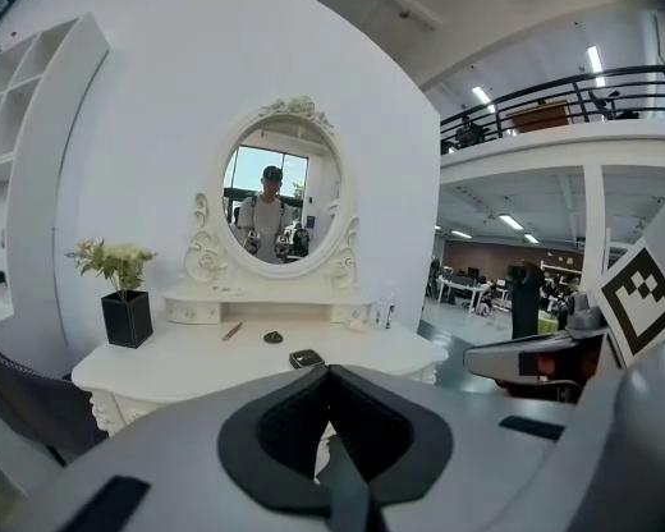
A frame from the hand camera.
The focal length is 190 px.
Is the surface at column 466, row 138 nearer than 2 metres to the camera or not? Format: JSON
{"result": false}
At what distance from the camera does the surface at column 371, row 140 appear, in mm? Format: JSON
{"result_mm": 803}
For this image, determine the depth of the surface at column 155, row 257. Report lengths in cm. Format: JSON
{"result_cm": 51.5}
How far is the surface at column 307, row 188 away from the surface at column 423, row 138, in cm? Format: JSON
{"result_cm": 82.2}
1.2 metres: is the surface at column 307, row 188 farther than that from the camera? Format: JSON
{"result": false}
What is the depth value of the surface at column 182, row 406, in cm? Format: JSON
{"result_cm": 5.3}
